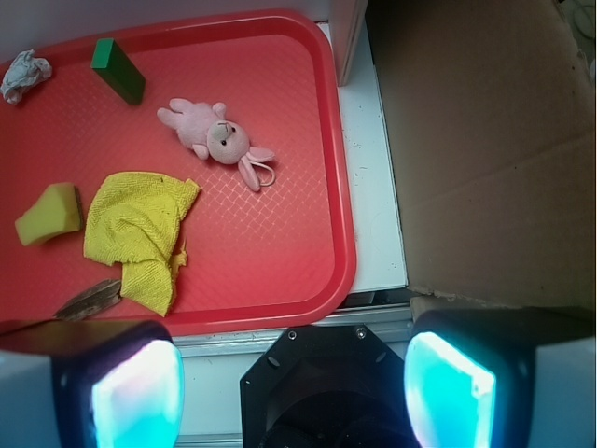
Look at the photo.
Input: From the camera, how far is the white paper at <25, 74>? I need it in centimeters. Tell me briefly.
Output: The estimated depth of the white paper at <25, 74> from the camera is 29.0cm.
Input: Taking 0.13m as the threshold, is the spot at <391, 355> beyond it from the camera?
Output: Yes.
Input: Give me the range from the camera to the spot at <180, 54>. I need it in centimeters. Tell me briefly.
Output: Measured from the camera, the spot at <180, 54> is 30.9cm away.
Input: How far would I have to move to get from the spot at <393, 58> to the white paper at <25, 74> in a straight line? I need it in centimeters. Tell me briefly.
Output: The Euclidean distance from the spot at <393, 58> to the white paper at <25, 74> measures 36.6cm.
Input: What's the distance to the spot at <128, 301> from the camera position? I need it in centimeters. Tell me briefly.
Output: Looking through the camera, the spot at <128, 301> is about 28.7cm away.
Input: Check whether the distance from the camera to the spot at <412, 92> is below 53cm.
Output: Yes.
